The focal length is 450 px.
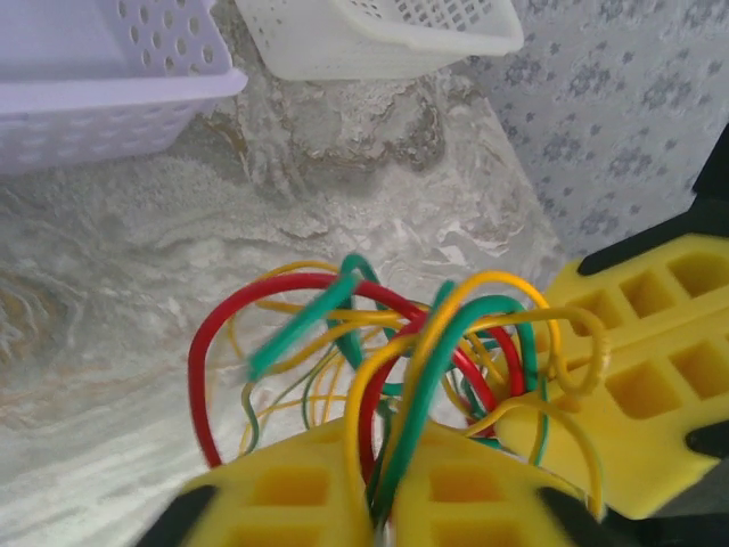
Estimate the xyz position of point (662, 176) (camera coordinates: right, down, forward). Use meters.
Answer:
(0.360, -0.121, 0.545)

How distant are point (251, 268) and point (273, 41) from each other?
0.155m

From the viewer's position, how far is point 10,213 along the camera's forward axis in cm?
19.9

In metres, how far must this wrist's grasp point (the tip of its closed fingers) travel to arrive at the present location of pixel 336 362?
0.199

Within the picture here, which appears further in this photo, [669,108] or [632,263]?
[669,108]

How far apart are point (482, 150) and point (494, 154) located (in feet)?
0.085

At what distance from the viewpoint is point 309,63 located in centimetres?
30.4

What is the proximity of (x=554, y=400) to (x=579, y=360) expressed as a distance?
10mm

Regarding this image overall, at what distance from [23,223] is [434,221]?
11.96 inches

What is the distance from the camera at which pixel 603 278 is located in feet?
0.338

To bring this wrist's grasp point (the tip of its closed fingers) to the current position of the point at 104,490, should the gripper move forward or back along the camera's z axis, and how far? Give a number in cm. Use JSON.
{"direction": "forward", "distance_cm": 9.8}

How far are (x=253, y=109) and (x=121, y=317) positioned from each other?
0.170 m

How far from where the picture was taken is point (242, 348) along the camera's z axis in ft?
0.828

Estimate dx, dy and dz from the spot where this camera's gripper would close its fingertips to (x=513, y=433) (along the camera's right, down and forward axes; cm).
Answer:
(3.1, 0.1, 0.7)

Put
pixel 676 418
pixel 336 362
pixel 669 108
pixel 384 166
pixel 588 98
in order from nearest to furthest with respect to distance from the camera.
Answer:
pixel 676 418 < pixel 336 362 < pixel 384 166 < pixel 669 108 < pixel 588 98

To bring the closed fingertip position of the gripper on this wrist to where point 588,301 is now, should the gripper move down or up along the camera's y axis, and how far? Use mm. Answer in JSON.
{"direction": "up", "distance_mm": 29}

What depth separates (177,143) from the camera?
0.865ft

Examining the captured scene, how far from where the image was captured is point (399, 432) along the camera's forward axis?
0.224ft

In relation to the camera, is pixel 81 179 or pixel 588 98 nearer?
pixel 81 179

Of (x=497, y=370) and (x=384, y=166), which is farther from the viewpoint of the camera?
(x=384, y=166)

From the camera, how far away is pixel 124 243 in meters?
0.228

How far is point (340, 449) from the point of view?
75 millimetres

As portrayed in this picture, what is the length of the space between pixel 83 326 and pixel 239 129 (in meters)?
0.159

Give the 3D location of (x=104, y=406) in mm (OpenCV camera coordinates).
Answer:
(-120, 60, 200)

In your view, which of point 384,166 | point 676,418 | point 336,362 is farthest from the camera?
point 384,166

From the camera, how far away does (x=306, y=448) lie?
0.248ft

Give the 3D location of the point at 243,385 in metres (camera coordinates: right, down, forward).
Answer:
(-0.070, 0.061, 0.246)
